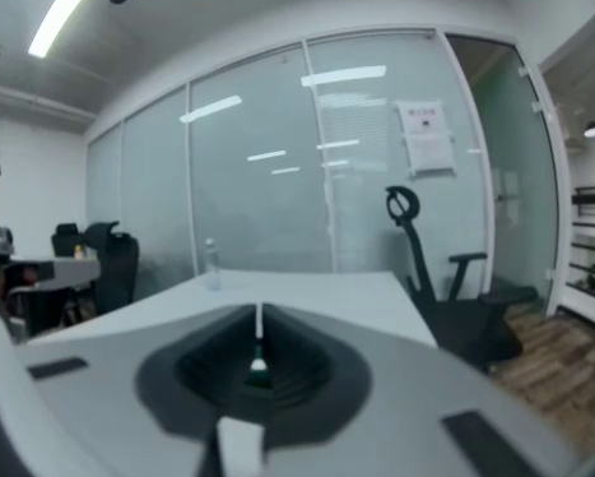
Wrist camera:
What's the camera's distance to the point at (105, 144)? [centimeters] 157 cm from the camera.
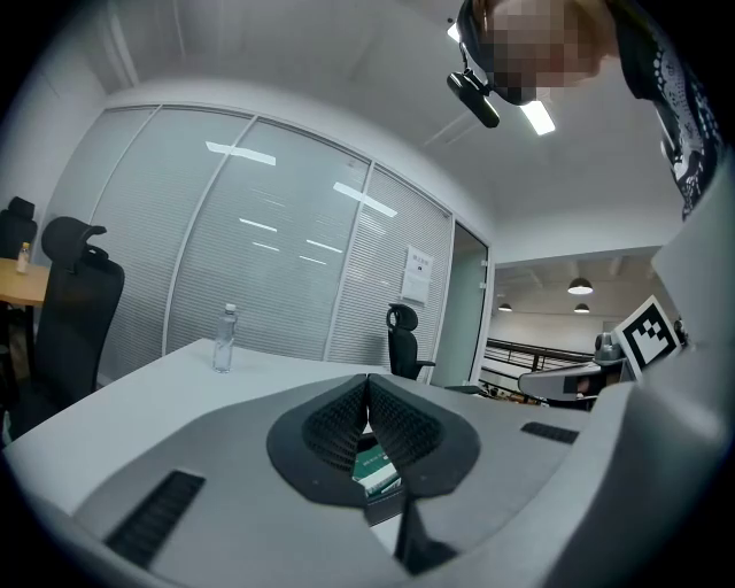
What's the camera's distance to the point at (226, 296)? [centimeters] 90 cm from the camera.
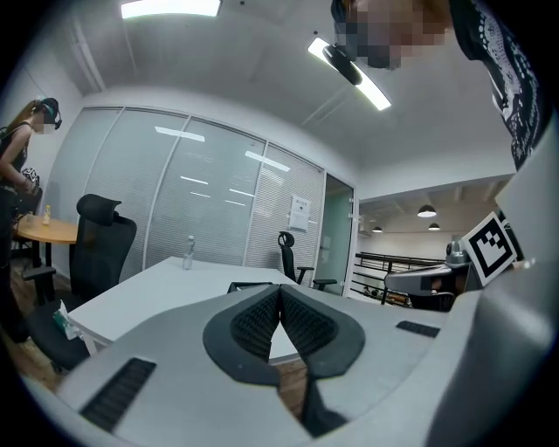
What's the camera's distance to the point at (239, 196)? [centimeters] 150 cm from the camera.
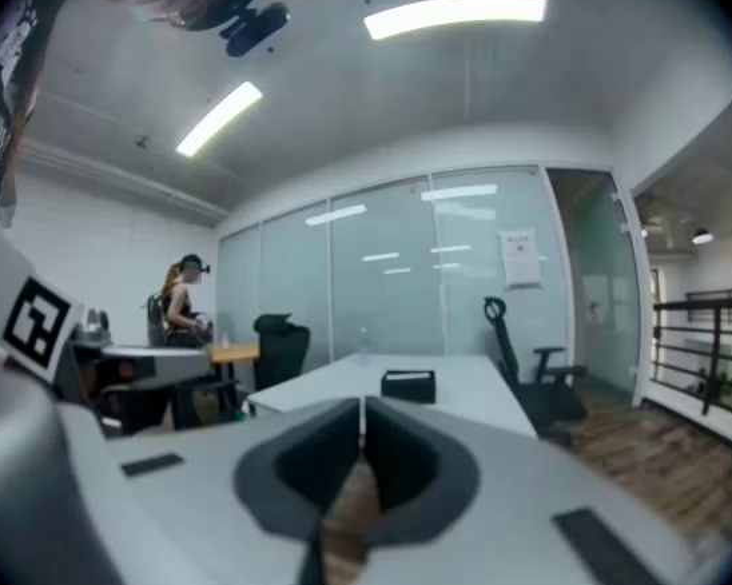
What's the camera's distance to the point at (205, 221)? [centimeters] 299 cm from the camera.
